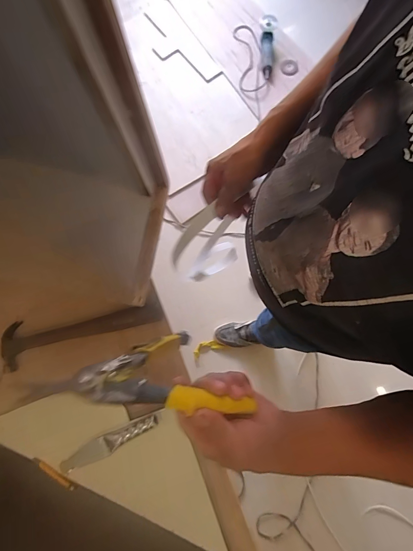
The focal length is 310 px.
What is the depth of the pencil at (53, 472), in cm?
56.1
